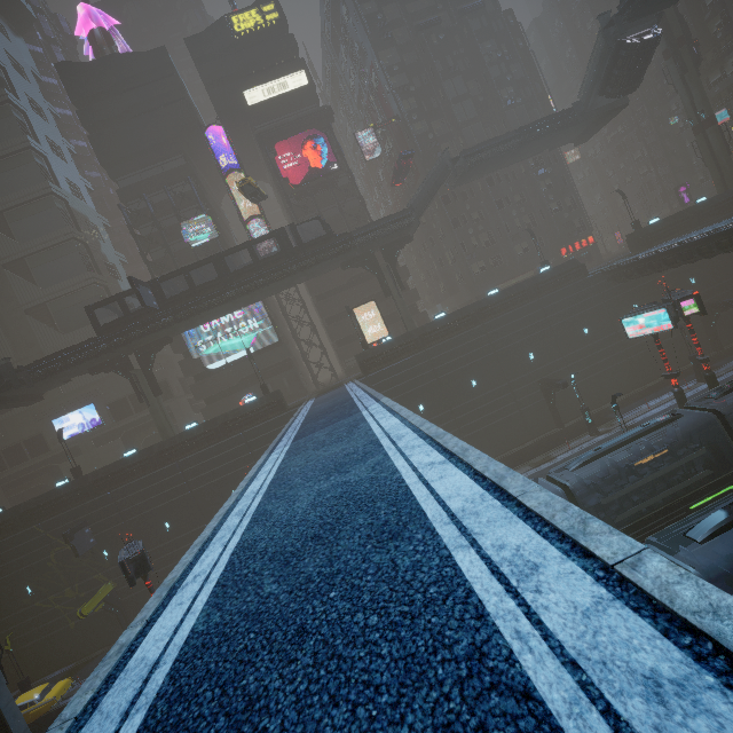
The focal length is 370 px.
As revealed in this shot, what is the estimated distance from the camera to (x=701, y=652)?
1.75 metres

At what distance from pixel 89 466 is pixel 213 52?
169 ft

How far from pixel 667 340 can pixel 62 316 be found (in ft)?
223

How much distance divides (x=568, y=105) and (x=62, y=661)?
11569 cm

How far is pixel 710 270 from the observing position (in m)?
36.6

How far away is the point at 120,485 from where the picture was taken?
31656 mm

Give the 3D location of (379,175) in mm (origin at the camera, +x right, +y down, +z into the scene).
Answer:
(2137, -30942, 59469)

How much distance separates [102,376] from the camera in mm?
45438

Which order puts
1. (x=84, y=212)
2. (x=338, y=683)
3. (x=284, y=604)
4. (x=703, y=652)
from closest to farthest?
1. (x=703, y=652)
2. (x=338, y=683)
3. (x=284, y=604)
4. (x=84, y=212)

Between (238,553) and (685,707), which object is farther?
(238,553)

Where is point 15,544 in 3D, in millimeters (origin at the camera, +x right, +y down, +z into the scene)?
(-29228, 14829, 30516)

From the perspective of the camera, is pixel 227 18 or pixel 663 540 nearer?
pixel 663 540

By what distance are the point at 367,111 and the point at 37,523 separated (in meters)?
61.7

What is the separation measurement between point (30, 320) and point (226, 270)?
3108 cm

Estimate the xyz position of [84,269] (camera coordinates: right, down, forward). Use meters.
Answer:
(-35.27, -12.09, 45.78)

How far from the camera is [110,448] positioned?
45438mm

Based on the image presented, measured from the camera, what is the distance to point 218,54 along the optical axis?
4281 centimetres

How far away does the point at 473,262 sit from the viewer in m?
44.3

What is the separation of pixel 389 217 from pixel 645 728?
36.0m

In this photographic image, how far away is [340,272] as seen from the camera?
43.7 m

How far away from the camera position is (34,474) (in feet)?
147

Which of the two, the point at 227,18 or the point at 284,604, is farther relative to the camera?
the point at 227,18

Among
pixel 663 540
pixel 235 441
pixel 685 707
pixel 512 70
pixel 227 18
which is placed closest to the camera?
pixel 685 707
